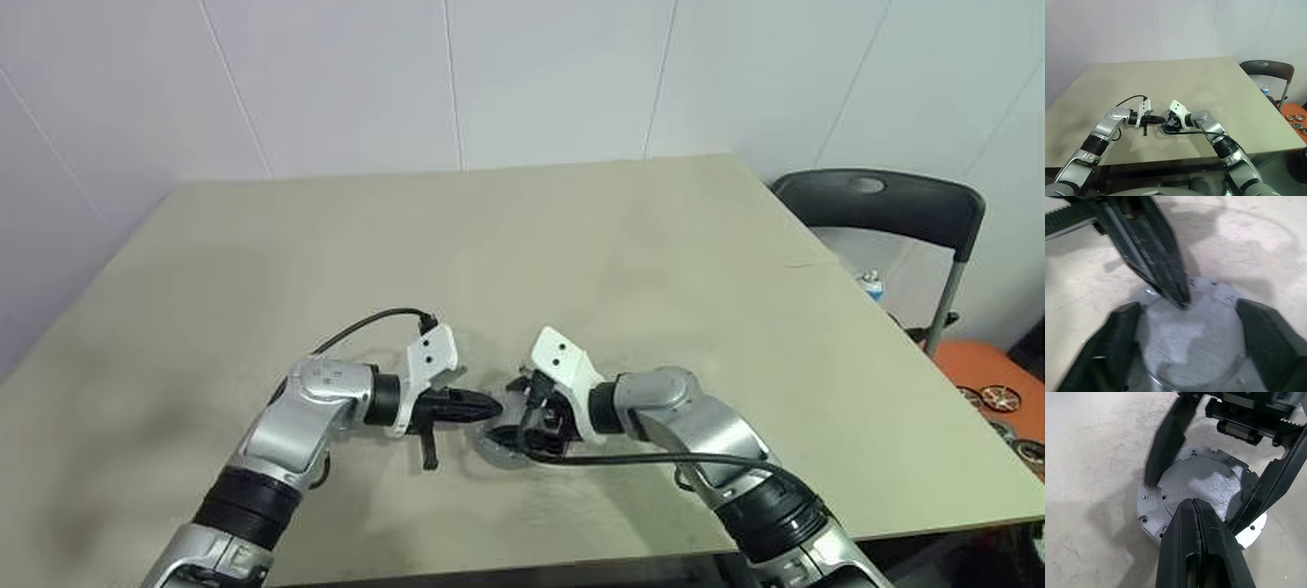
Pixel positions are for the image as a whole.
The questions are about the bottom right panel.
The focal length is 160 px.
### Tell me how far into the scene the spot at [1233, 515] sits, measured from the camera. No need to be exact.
It's roughly 11 cm from the lens.

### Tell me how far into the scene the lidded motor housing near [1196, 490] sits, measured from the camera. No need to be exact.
It's roughly 13 cm from the lens.

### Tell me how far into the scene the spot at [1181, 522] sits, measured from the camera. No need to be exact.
It's roughly 7 cm from the lens.

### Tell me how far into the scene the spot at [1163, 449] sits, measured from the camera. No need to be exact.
It's roughly 12 cm from the lens.

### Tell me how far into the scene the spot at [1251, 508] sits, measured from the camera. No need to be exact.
It's roughly 9 cm from the lens.

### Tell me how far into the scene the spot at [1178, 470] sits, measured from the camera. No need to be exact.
It's roughly 13 cm from the lens.

